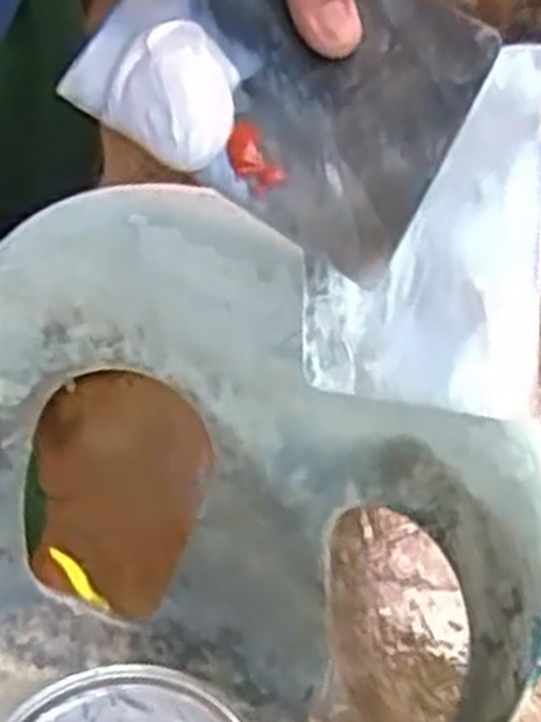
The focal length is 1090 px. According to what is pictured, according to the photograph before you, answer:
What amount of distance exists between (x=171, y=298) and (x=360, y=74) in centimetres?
27.0

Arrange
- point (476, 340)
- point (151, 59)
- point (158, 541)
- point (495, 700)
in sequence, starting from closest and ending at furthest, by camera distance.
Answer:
point (151, 59) < point (476, 340) < point (495, 700) < point (158, 541)

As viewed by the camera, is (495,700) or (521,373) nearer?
(521,373)

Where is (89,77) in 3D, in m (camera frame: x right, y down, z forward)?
(-0.066, -0.104, 0.405)

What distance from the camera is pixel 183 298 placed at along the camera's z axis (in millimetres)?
628

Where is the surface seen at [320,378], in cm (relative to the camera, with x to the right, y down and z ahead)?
(1.9, 0.7, 41.1)

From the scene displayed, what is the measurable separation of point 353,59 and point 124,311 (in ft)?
0.97

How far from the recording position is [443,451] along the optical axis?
0.56 metres

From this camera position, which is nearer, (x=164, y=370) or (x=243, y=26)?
(x=243, y=26)

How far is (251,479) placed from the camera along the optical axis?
0.70 meters

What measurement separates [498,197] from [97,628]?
54.0 cm

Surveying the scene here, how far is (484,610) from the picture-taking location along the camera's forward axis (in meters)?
0.58

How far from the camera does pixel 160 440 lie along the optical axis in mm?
1414

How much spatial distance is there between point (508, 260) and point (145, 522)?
3.252 ft

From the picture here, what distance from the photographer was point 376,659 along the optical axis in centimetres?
124.3

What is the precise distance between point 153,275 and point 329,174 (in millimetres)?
259

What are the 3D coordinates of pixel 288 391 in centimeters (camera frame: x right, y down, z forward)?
(1.0, 1.7, 60.3)

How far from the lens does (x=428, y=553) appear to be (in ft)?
4.33

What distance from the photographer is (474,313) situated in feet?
1.40

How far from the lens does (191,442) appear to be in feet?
4.73

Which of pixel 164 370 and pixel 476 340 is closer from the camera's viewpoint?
pixel 476 340

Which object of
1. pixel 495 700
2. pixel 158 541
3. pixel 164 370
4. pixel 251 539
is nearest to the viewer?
pixel 495 700

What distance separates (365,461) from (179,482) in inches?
31.55
